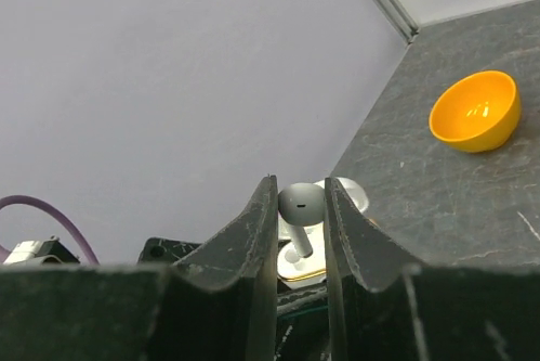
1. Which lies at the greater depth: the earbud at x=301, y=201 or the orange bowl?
the orange bowl
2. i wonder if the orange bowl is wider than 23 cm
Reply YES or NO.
NO
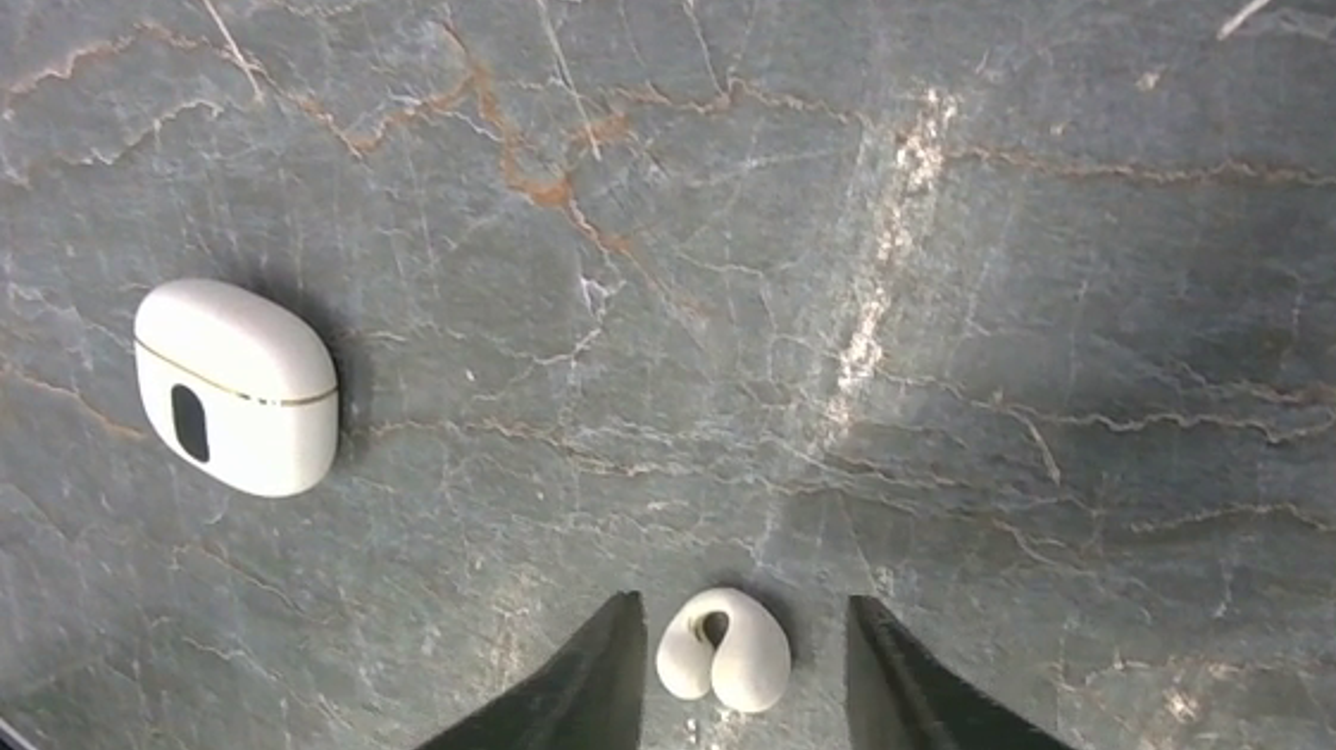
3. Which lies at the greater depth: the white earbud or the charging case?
the charging case
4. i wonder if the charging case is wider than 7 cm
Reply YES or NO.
NO
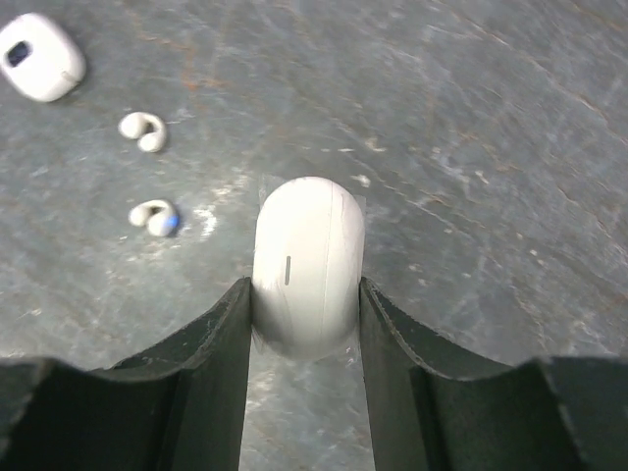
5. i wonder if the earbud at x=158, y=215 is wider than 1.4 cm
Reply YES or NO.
YES
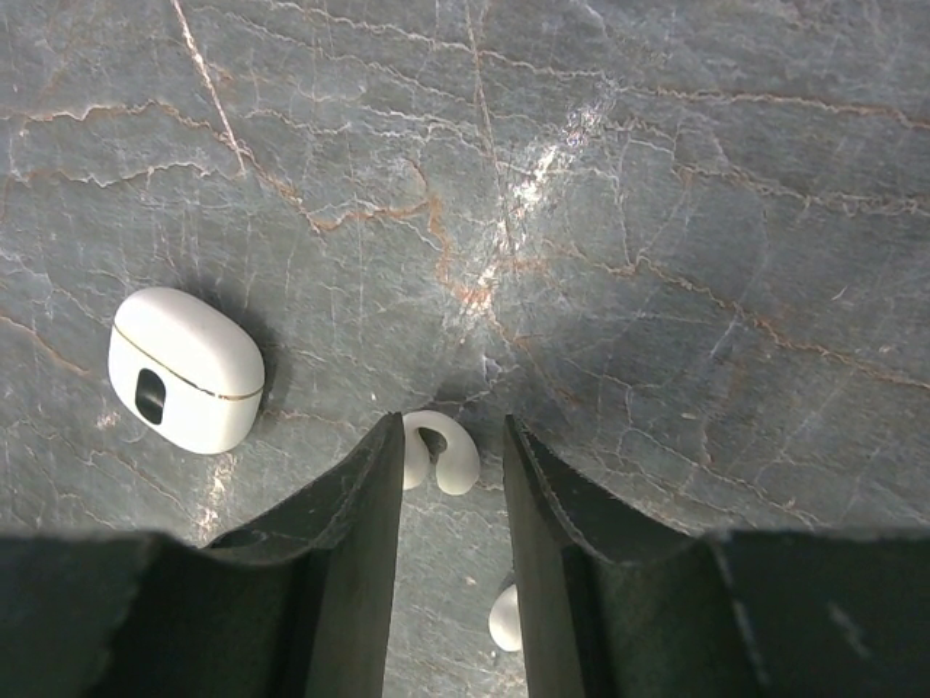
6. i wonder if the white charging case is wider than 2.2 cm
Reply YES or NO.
YES
